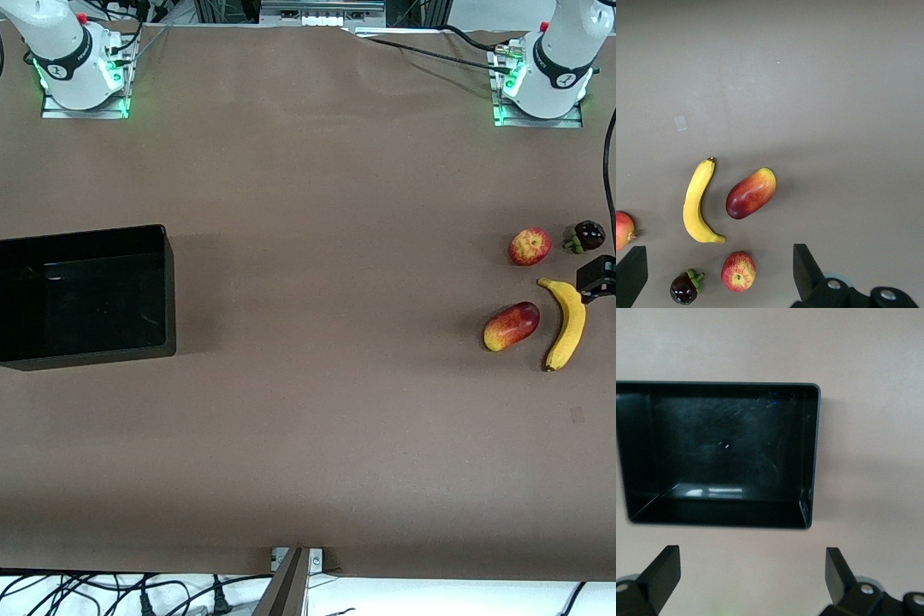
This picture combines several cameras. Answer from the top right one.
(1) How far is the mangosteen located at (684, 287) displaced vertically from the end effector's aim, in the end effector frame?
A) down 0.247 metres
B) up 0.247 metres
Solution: A
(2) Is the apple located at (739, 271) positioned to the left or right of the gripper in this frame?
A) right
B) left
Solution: A
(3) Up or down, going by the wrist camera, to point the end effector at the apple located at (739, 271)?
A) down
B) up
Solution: A
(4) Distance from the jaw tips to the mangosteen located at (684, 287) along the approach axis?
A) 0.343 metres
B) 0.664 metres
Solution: A
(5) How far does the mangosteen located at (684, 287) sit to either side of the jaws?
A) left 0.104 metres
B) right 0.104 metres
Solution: A
